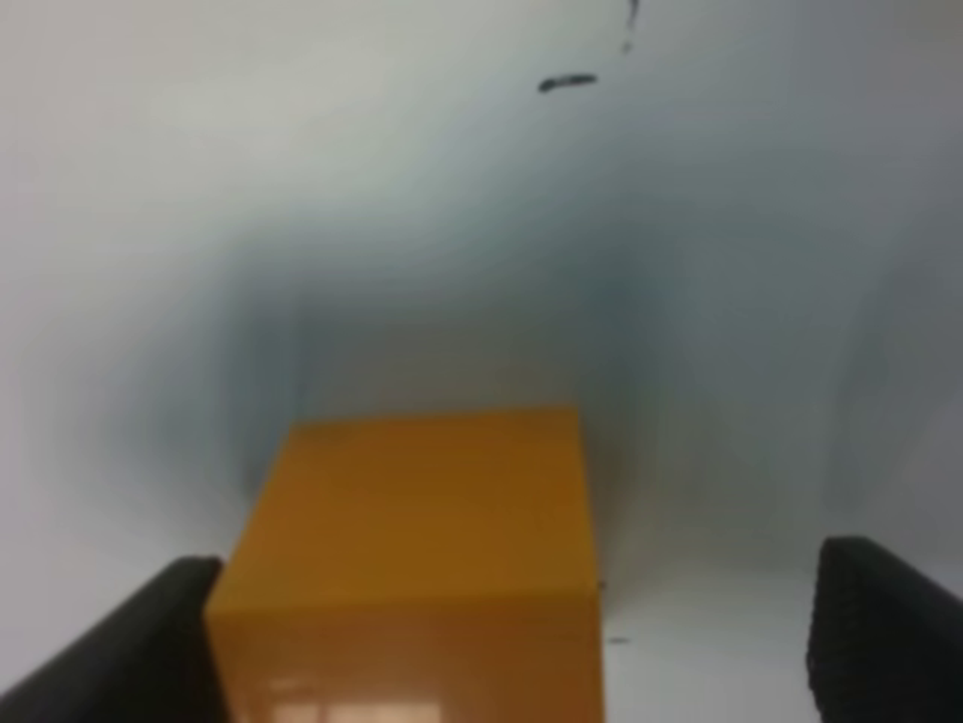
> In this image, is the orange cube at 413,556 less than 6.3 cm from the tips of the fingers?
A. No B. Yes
B
